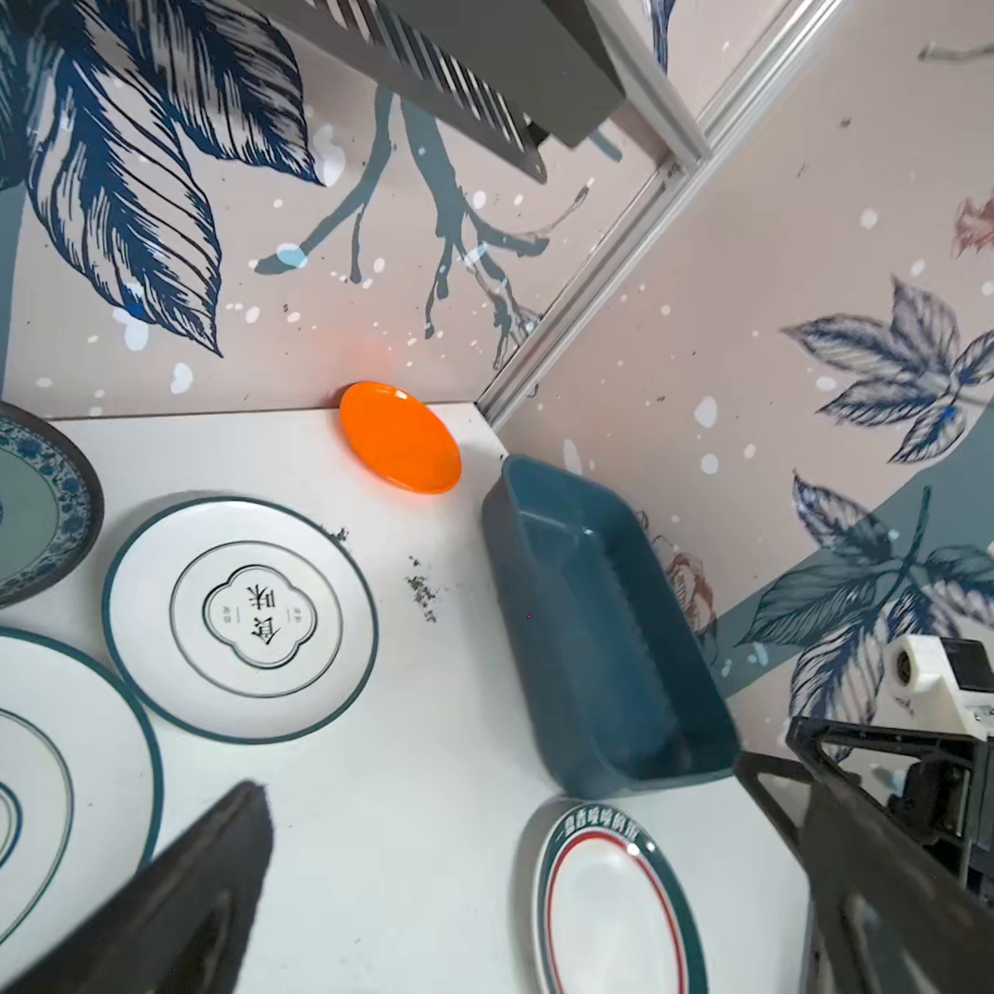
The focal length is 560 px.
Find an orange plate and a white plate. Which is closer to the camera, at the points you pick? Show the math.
Orange plate: pixel (398, 432), depth ≈ 63.7 cm
White plate: pixel (237, 602), depth ≈ 40.2 cm
Compare the depths: 40.2 < 63.7
Closer: white plate
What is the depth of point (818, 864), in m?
0.09
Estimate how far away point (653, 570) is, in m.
0.71
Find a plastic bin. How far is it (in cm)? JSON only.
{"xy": [629, 712], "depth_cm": 61.1}
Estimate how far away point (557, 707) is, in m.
0.47
